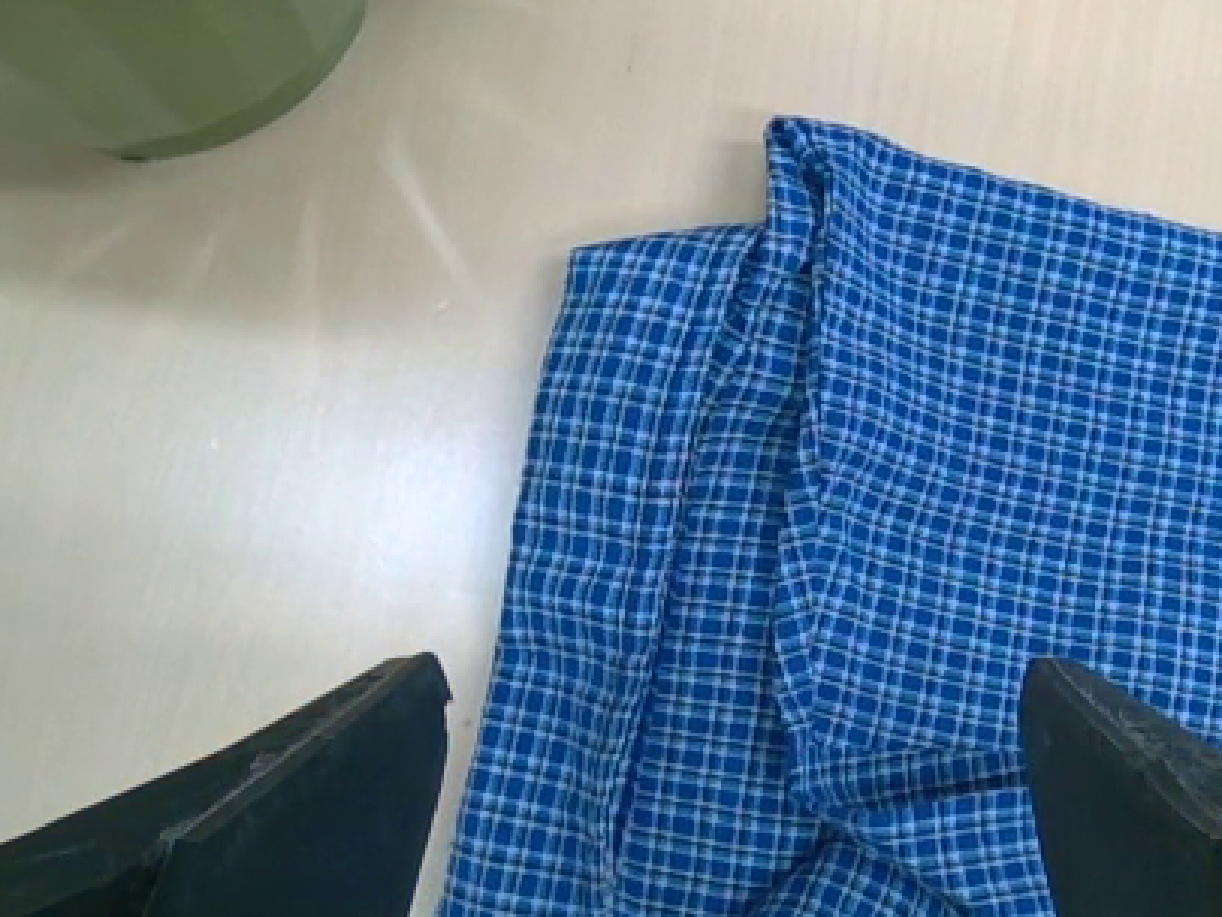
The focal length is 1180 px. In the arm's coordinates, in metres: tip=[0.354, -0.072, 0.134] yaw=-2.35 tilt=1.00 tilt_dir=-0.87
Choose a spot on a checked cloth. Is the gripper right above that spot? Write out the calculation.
Checked cloth: at (945, 423)
Going straight down, the gripper lands at: (683, 682)
Offset right in the image ≈ 0.060 m
Offset up in the image ≈ 0.058 m
Image right, in the arm's axes = (cos(yaw), sin(yaw)) = (cos(-2.35), sin(-2.35)) = (-0.703, -0.711)
Image up, in the arm's axes = (-sin(yaw), cos(yaw)) = (0.711, -0.703)
Move = offset right * image right + offset up * image up = 0.060 * (-0.703, -0.711) + 0.058 * (0.711, -0.703) = (-0.001, -0.083) m
Target = tip + move = (0.354, -0.072) + (-0.001, -0.083) = (0.353, -0.155) m
Length of the move = sqrt((-0.001)^2 + (-0.083)^2) = 0.083 m
Lined up (within 0.02 m)? 0.083 >= 0.02, so no
